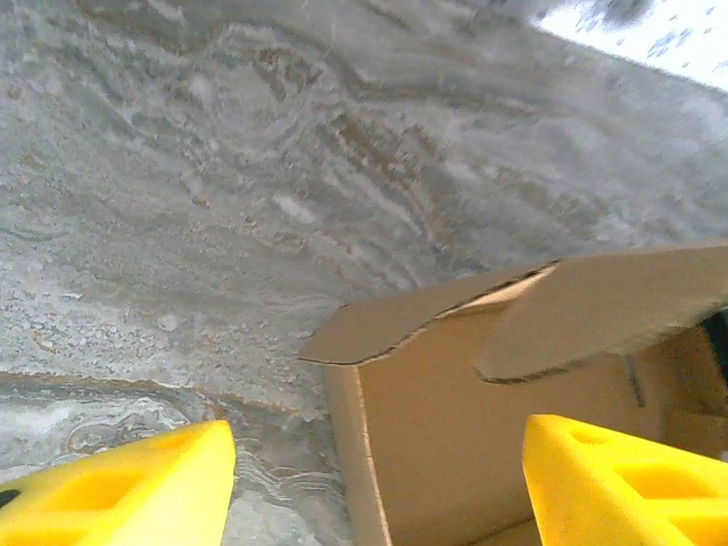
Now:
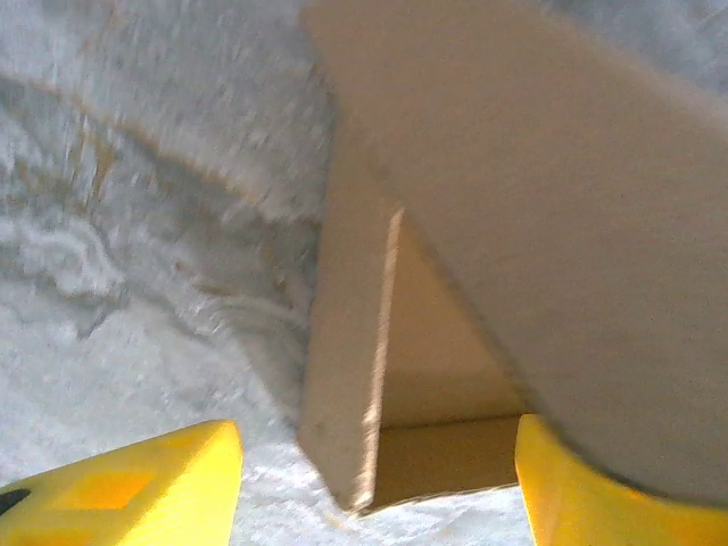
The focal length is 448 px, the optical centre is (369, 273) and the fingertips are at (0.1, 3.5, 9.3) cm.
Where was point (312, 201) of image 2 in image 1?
[329, 405]
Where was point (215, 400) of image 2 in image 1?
[300, 544]
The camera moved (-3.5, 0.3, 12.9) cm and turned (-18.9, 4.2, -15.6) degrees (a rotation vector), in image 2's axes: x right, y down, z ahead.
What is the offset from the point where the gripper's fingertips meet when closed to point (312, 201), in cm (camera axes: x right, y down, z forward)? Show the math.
Match in image 1: (329, 405)
Lens distortion: small, but the point shifts too little to triangulate reliably
Depth by eye ≈ 17.0 cm
Right of the camera = (x - centre x) × depth / focal length = (312 - 369) × 17.0 / 448 = -2.2 cm
Down from the camera = (y - centre y) × depth / focal length = (201 - 273) × 17.0 / 448 = -2.7 cm
From the fingertips = (right, down, depth) - fingertips = (-2.2, -2.7, 17.0) - (0.1, 3.5, 9.3) = (-2.3, -6.2, 7.7) cm
Is that point where the fingertips would close? no
